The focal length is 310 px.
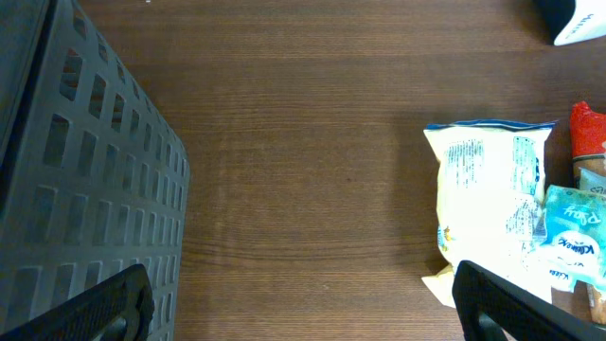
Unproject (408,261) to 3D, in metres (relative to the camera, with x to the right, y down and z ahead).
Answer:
(0.122, 0.106, 0.357)

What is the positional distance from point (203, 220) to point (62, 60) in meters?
0.261

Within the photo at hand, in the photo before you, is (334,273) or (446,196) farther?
(334,273)

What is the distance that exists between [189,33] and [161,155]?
251 mm

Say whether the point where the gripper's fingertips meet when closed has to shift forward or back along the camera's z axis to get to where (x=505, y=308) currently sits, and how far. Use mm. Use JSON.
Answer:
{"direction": "back", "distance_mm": 23}

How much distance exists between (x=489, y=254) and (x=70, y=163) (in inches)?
13.82

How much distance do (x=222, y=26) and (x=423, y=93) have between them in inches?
11.82

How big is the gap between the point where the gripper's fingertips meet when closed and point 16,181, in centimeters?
11.8

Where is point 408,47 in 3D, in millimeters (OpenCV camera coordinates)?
(146, -172, 426)

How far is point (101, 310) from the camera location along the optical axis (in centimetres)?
7.3

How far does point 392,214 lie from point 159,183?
259 mm

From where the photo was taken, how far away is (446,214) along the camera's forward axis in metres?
0.318

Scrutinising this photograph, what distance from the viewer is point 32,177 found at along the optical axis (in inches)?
5.01

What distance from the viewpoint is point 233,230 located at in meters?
0.374

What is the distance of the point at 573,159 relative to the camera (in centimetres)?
36.5

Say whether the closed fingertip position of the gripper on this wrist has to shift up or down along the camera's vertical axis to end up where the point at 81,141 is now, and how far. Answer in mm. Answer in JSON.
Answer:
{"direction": "up", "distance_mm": 49}

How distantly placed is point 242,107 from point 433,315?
0.343 m

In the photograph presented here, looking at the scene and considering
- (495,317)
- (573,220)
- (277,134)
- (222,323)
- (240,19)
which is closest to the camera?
(495,317)

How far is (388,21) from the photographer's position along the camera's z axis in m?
0.437

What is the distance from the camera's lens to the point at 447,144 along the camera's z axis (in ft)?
1.115

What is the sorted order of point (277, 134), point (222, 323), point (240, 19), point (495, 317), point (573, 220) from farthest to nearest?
point (240, 19) → point (277, 134) → point (222, 323) → point (573, 220) → point (495, 317)

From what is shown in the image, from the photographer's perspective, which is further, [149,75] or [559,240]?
[149,75]

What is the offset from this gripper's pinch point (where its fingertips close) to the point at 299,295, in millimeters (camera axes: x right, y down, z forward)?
(-4, 109, 257)

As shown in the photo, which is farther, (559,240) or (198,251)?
(198,251)

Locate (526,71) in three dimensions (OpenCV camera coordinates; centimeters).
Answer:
(30.1, -13.4, 41.0)

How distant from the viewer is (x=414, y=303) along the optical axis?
0.346 metres

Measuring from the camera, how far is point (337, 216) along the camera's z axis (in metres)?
0.373
